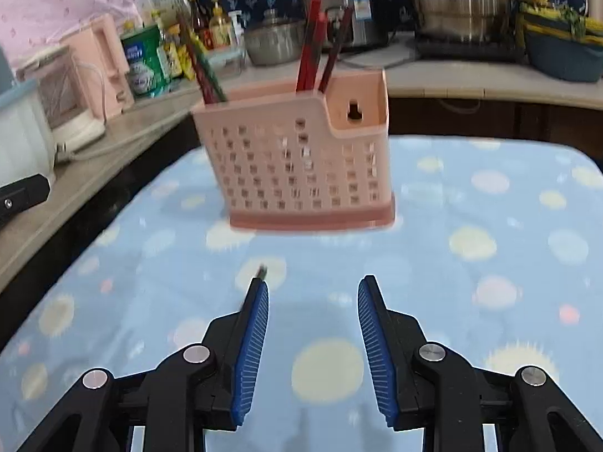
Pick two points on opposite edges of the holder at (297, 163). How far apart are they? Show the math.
Physical size ≈ 16.1 cm
Edges: (287, 79), (301, 231)
Apparent size = √((301 - 287)² + (231 - 79)²) = 153 px
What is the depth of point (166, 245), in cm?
38.6
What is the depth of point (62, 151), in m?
0.508
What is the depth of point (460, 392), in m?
0.060
